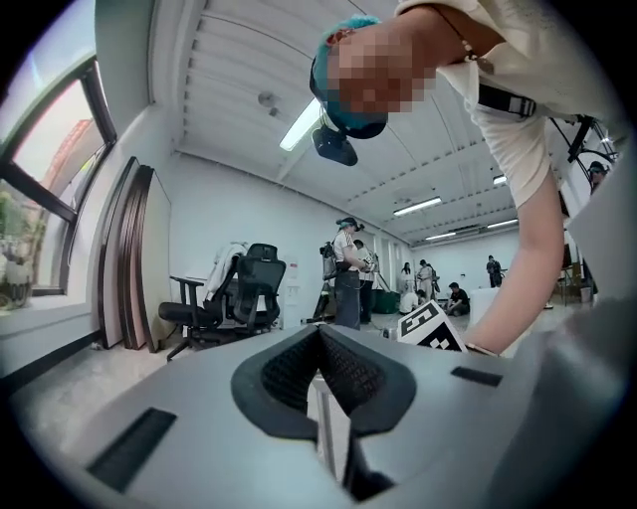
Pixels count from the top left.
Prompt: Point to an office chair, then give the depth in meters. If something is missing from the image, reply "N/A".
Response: (245, 289), 1.45 m

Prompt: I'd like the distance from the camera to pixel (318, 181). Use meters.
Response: Maybe 3.31 m.

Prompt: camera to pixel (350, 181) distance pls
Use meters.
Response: Depth: 3.30 m.

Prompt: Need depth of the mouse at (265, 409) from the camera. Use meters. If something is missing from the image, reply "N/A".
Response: N/A

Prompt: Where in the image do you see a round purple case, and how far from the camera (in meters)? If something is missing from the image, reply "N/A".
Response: N/A

